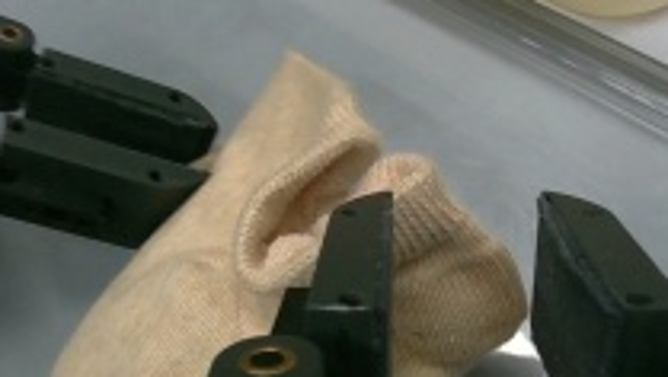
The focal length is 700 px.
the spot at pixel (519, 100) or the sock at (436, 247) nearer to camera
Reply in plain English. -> In the depth comparison of the spot at pixel (519, 100) and the sock at (436, 247), the closer one is the sock at (436, 247).
